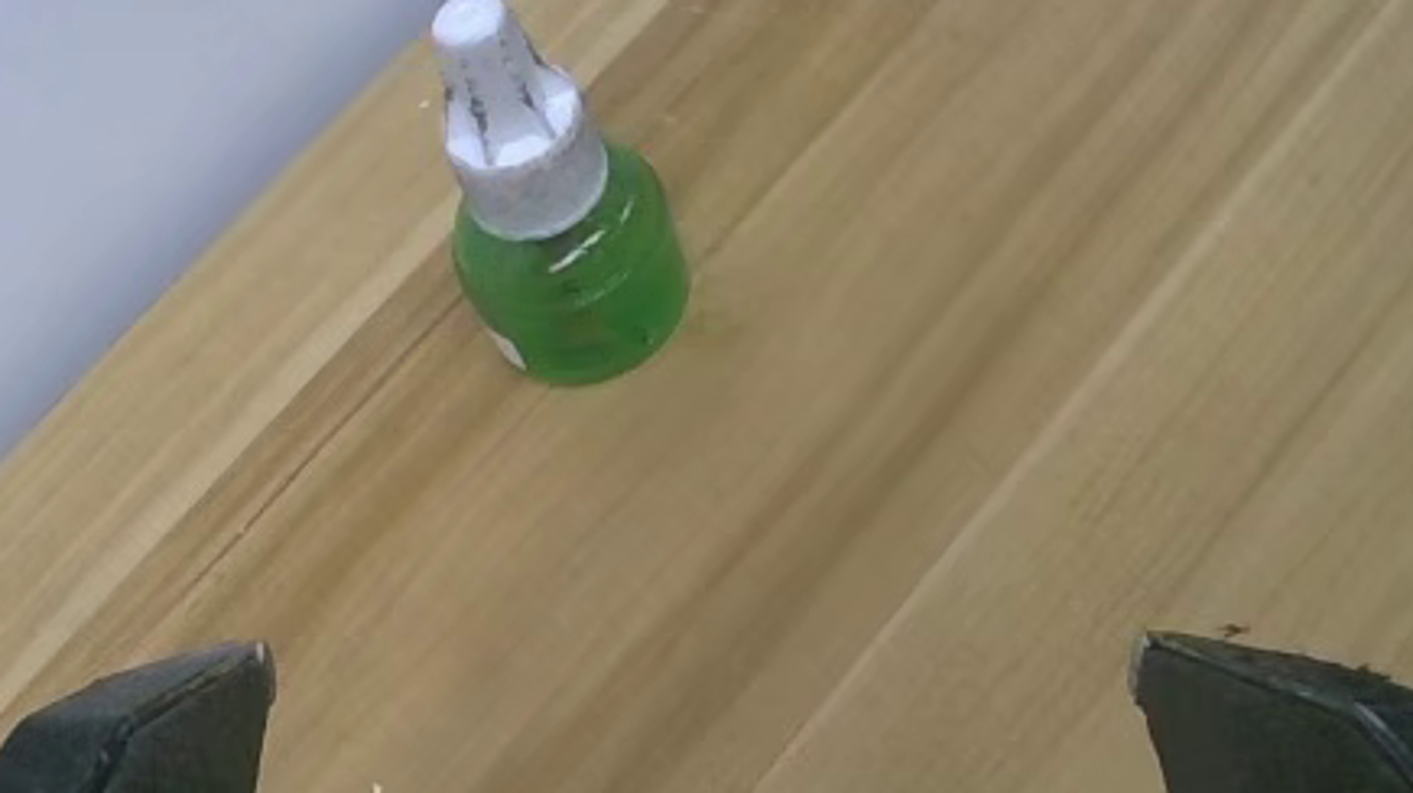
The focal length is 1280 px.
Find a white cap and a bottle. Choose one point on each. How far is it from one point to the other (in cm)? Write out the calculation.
White cap: pixel (524, 147), depth ≈ 22.3 cm
Bottle: pixel (570, 245), depth ≈ 24.0 cm
Gap in the image plane ≈ 1.5 cm
Depth gap = 24.0 - 22.3 = 1.7 cm
Distance = √(gap in the image plane² + depth gap²) = √(1.5² + 1.7²) = 2.3 cm
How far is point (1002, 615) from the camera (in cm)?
22.3
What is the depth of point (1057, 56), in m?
0.267
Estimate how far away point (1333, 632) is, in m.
0.208
